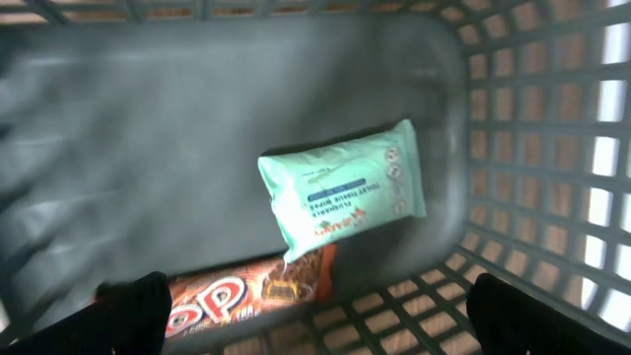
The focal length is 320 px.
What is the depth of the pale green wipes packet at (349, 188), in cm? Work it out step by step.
Physical size ≈ 12.6 cm
Edge pixels: (273, 210), (419, 169)
Size in the image = √((419 − 273)² + (210 − 169)²) = 152 px
Depth = focal length × physical size / size in the image = 320 × 12.6 / 152 = 26.5 cm
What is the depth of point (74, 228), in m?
0.206
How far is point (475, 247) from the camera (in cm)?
30.2
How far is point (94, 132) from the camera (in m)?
0.200
